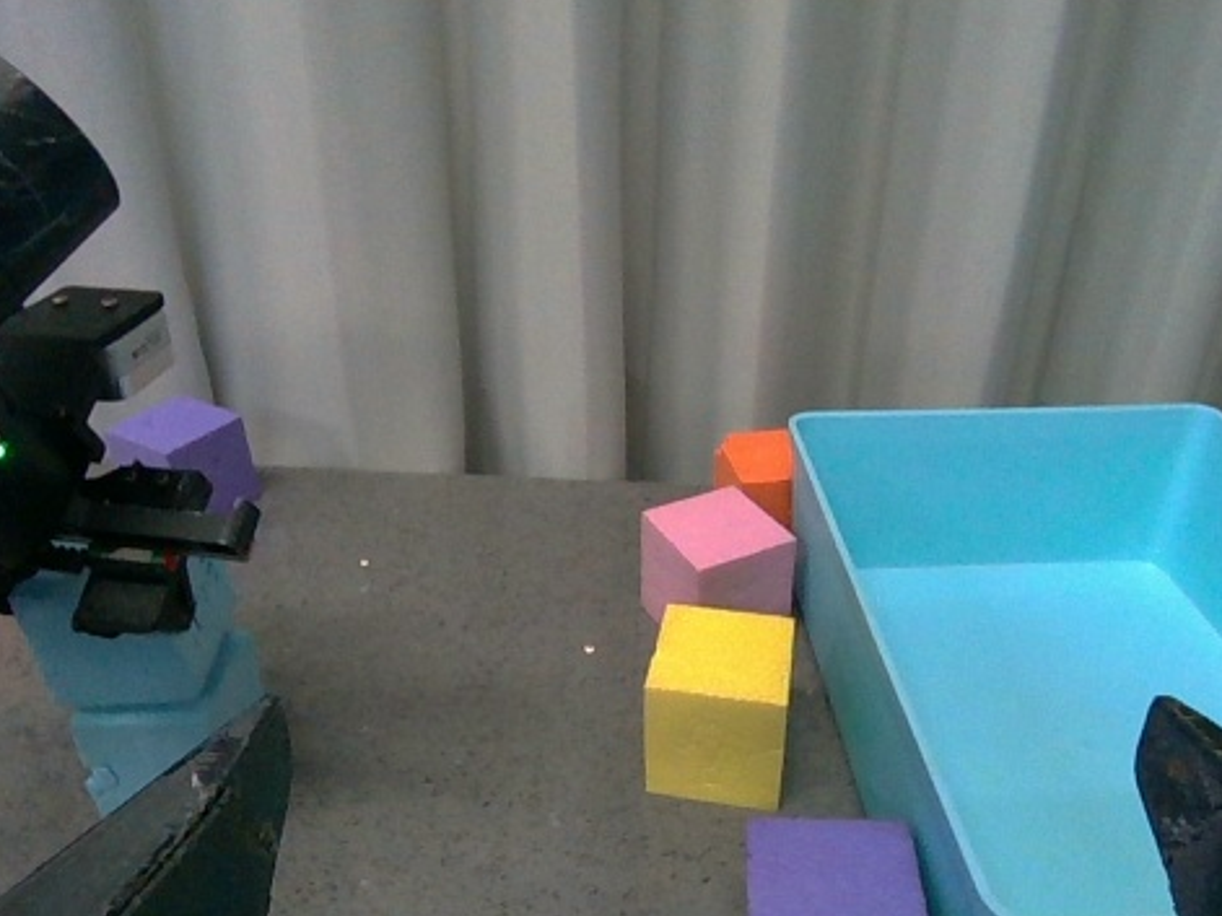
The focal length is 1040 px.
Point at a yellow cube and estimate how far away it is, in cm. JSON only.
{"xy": [719, 675], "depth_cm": 43.6}
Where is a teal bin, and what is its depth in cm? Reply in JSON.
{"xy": [1018, 577], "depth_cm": 60.1}
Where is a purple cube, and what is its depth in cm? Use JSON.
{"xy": [834, 893], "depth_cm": 34.4}
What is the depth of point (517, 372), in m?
0.701
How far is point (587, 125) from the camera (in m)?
0.599
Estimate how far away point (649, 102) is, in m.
0.627
